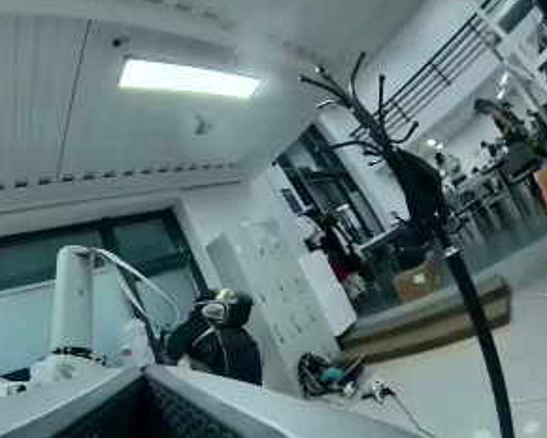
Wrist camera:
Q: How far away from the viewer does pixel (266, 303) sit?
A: Close to 121.6 in.
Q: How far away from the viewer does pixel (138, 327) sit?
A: Close to 84.7 in.
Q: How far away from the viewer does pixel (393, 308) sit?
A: Close to 149.8 in.
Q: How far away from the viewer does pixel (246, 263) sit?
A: Close to 124.7 in.
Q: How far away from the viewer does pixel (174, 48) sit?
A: Close to 77.1 in.
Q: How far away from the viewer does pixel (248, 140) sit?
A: Close to 159.7 in.
